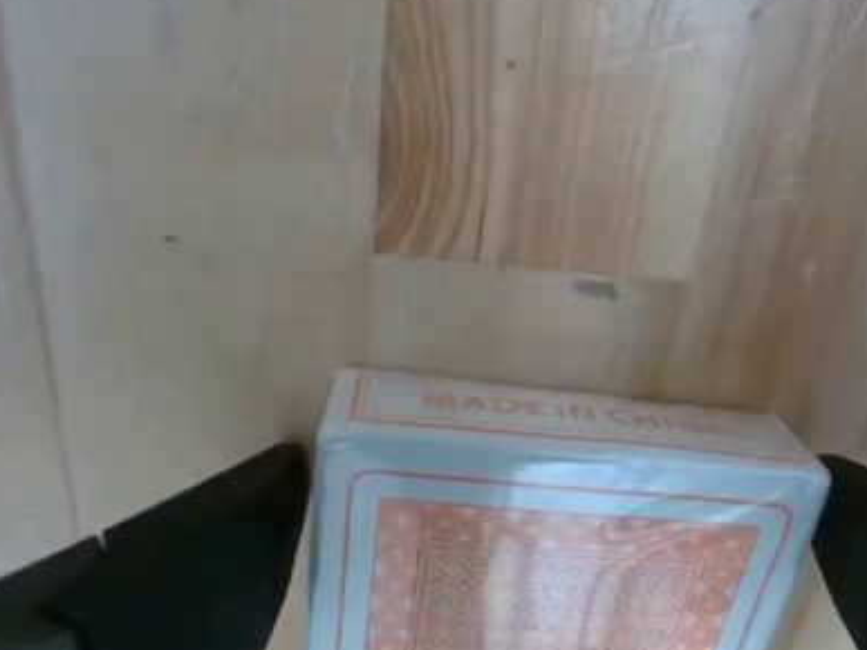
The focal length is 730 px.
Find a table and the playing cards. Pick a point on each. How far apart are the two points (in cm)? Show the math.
Table: at (108, 216), depth ≈ 9.1 cm
Playing cards: at (554, 565), depth ≈ 11.1 cm
Offset across the image ≈ 7.6 cm
Depth offset = 11.1 - 9.1 = 2.0 cm
Straight-line distance = √(offset across the image² + depth offset²) = √(7.6² + 2.0²) = 7.9 cm
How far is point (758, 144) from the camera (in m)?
0.09
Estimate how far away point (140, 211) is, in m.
0.09
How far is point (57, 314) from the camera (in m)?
0.10
